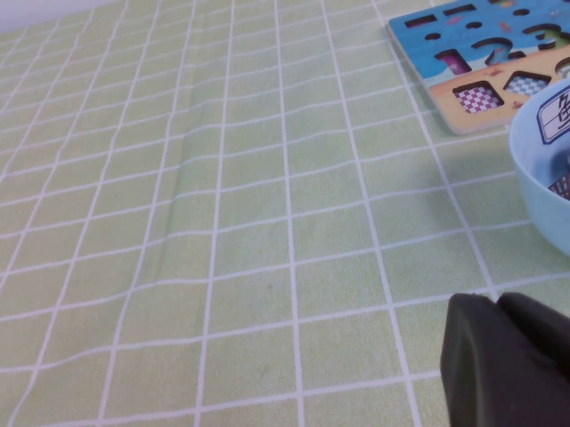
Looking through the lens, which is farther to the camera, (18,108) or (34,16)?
(34,16)

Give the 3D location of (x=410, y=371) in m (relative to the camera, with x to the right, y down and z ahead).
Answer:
(0.058, 0.073, 0.259)

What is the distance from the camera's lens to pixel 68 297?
1.196 ft

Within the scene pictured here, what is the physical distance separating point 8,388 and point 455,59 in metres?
0.400

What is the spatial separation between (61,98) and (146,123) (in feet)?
0.498

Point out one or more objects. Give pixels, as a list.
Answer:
- light-blue bowl (538,178)

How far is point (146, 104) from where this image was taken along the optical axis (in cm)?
53.9

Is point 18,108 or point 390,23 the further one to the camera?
point 18,108

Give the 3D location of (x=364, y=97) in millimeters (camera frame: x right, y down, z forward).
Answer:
(64, -100, 445)

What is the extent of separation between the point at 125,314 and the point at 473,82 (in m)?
0.301

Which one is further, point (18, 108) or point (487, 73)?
point (18, 108)

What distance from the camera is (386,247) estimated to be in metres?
0.320

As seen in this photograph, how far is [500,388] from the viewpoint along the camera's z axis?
0.258ft

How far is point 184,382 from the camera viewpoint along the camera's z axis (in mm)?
288

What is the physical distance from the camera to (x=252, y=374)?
11.06 inches

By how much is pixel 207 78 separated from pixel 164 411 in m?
0.361

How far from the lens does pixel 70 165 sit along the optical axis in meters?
0.489

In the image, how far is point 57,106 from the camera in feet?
1.932
